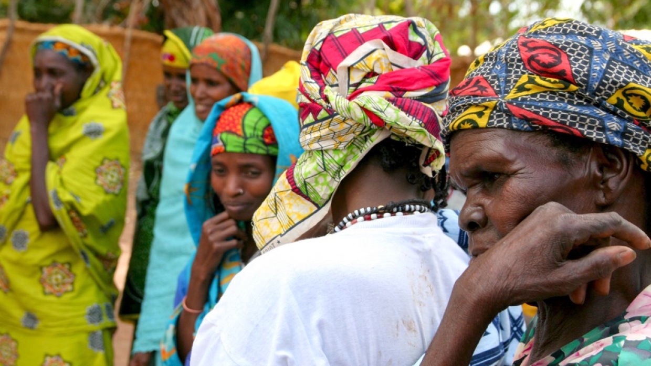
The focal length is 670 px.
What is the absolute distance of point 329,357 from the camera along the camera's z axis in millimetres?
1570

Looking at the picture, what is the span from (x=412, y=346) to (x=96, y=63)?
3.42m

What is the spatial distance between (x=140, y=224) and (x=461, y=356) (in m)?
3.74

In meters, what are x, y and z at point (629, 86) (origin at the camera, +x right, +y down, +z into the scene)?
(0.57, -0.18, 1.26)

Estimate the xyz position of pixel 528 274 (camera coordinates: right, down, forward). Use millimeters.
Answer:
(361, 163, 1186)

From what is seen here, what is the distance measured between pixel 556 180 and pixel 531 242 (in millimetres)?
177

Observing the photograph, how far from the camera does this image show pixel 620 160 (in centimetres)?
128

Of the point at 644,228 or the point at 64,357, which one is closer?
the point at 644,228

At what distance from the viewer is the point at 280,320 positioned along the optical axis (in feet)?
4.99

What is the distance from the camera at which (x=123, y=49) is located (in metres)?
9.51

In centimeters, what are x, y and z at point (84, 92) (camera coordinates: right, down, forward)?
(-157, -59, 435)

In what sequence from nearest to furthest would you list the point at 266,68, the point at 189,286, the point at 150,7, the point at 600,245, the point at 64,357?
the point at 600,245 < the point at 189,286 < the point at 64,357 < the point at 266,68 < the point at 150,7

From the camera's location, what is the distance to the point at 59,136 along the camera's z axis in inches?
168

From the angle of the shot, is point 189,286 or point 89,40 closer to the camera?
point 189,286

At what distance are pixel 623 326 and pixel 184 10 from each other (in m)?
7.02

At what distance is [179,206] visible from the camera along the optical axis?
4242mm

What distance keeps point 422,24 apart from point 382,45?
0.20 meters

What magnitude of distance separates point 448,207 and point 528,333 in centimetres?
154

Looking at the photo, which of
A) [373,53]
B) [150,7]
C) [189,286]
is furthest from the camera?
[150,7]

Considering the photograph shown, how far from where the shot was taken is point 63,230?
4.19 metres

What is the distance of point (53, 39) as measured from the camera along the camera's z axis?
169 inches

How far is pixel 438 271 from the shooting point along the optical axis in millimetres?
1819
